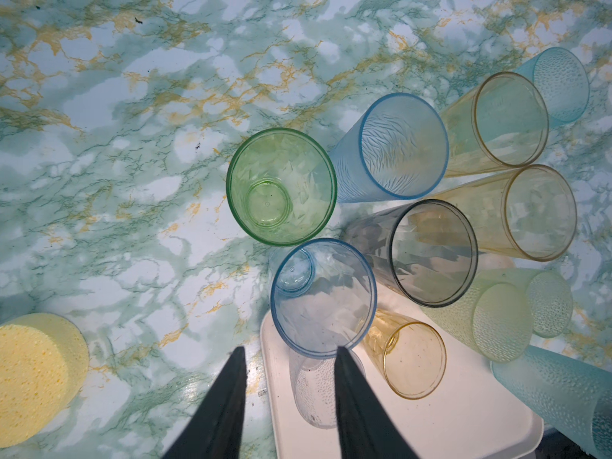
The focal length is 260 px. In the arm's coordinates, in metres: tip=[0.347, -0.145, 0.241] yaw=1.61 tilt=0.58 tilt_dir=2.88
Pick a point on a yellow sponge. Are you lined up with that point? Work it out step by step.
Yellow sponge: pixel (14, 375)
Going straight down, the gripper lands at: (249, 274)
Error right in the image ~ -0.218 m
Error up in the image ~ -0.076 m
Image right, in the arm's axes = (cos(yaw), sin(yaw)) = (cos(1.61), sin(1.61)) = (-0.039, 0.999)
Image up, in the arm's axes = (-sin(yaw), cos(yaw)) = (-0.999, -0.039)
Move = error right * image right + error up * image up = -0.218 * (-0.039, 0.999) + (-0.076) * (-0.999, -0.039) = (0.084, -0.215) m
New position = tip + move = (0.347, -0.145) + (0.084, -0.215) = (0.431, -0.360) m
Distance to move = sqrt(0.084**2 + (-0.215)**2) = 0.231 m
Lined up (within 0.02 m)? 0.231 >= 0.02, so no
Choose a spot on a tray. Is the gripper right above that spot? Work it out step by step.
Tray: pixel (470, 421)
Going straight down, the gripper lands at: (249, 274)
Error right in the image ~ 0.307 m
Error up in the image ~ -0.199 m
Image right, in the arm's axes = (cos(yaw), sin(yaw)) = (cos(1.61), sin(1.61)) = (-0.039, 0.999)
Image up, in the arm's axes = (-sin(yaw), cos(yaw)) = (-0.999, -0.039)
Move = error right * image right + error up * image up = 0.307 * (-0.039, 0.999) + (-0.199) * (-0.999, -0.039) = (0.187, 0.314) m
New position = tip + move = (0.347, -0.145) + (0.187, 0.314) = (0.534, 0.169) m
Distance to move = sqrt(0.187**2 + 0.314**2) = 0.365 m
Lined up (within 0.02 m)? 0.365 >= 0.02, so no
